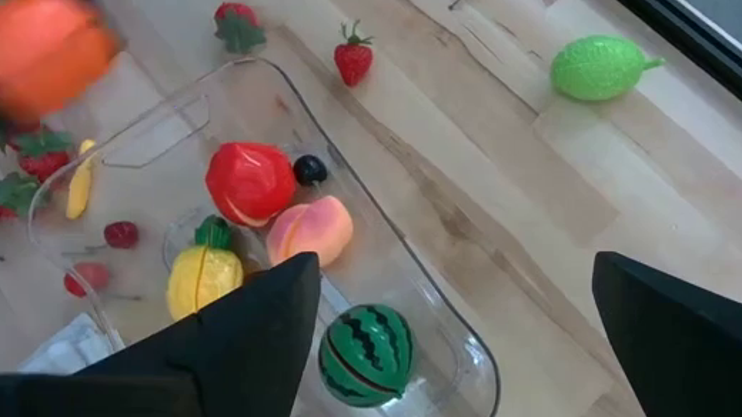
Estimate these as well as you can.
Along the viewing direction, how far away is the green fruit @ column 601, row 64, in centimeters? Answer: ~34.1 centimeters
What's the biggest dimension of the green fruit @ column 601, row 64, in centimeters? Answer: ~7.0 centimeters
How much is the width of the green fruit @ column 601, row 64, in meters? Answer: ~0.046 meters
